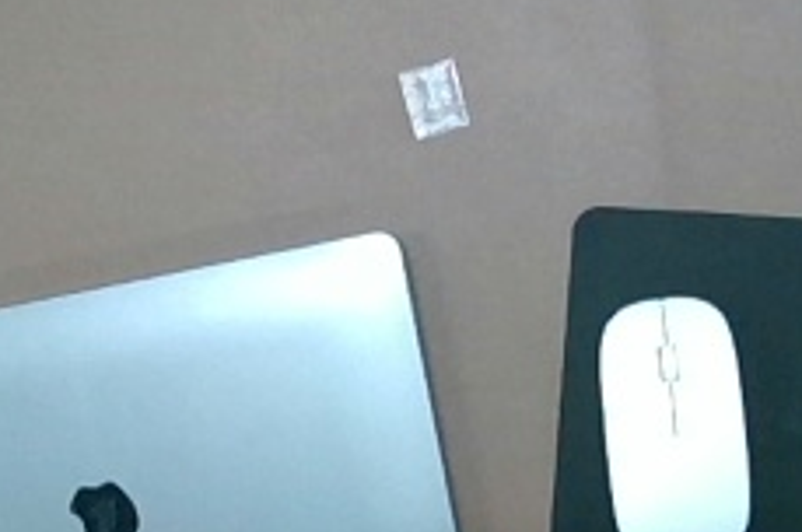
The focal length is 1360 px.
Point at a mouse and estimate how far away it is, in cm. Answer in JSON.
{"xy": [674, 428], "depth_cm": 57.3}
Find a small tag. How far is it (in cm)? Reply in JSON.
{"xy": [429, 99], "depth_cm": 57.8}
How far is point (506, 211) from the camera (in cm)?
58.0
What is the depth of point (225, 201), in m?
0.593
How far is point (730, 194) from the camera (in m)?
0.569
